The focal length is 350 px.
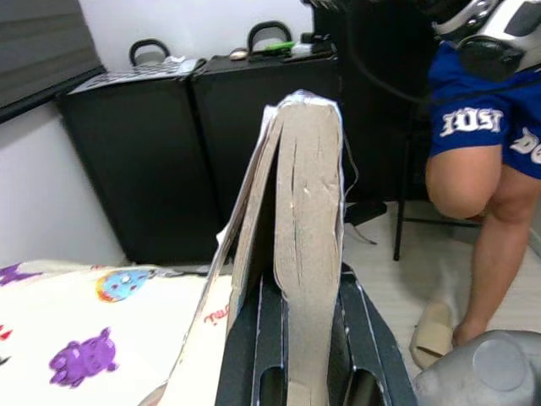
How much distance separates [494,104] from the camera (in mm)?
736

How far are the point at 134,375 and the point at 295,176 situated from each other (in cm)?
58.9

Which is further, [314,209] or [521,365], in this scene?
[521,365]

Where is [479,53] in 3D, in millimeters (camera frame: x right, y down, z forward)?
(179, -128, 294)

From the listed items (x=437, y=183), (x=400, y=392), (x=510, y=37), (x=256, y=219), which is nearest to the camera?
(x=400, y=392)

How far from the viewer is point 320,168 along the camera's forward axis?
0.09 meters

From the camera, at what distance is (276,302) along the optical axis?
0.254ft

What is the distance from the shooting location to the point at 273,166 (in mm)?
96

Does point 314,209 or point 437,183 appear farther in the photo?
point 437,183

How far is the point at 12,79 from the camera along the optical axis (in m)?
0.95

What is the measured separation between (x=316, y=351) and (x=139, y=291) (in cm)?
70.9

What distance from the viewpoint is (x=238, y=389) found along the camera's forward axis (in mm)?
64

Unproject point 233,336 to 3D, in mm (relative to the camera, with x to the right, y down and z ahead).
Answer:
(-8, 28, 71)

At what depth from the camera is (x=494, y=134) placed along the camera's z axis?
2.411ft

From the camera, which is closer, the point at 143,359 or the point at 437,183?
the point at 143,359

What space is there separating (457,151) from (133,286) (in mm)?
761

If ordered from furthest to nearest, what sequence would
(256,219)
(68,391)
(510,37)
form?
(68,391)
(510,37)
(256,219)

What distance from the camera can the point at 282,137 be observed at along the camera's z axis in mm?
93

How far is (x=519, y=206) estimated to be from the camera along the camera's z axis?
0.85m

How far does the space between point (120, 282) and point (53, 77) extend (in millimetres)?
784

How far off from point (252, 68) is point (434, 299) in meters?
0.99

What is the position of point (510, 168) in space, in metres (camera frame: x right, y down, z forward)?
(0.572, -0.080, 0.820)
